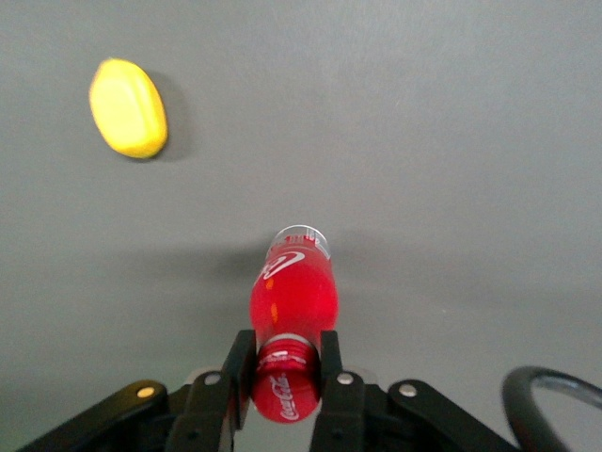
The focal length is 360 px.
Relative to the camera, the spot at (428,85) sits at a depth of 33.0 centimeters.
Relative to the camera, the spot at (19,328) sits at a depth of 38.9 centimeters.
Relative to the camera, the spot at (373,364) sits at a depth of 40.8 centimeters.
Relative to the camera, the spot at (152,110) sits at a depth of 30.4 centimeters.
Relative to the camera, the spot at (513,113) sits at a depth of 33.8 centimeters.
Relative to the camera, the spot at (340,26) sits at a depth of 31.6 centimeters.
